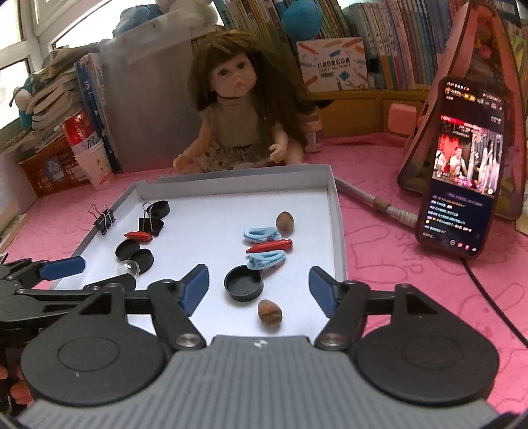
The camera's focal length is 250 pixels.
Operator: What is the true 3D distance from the black cap seen at 244,283 to the red plug seen at 270,246? (Unit: cm) Format: JSON
Robot: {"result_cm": 4.6}
Operator: Grasp planning: width of the black cap seen at 244,283? (Unit: cm) Format: JSON
Robot: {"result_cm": 3.4}
Operator: how far away is the phone seen at 461,165 from the camera in this shot
(Unit: cm) Format: JSON
Robot: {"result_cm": 16.8}
Operator: What's the depth of the red plug seen at 270,246 in this frame? (Unit: cm) Format: JSON
Robot: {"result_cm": 23.6}
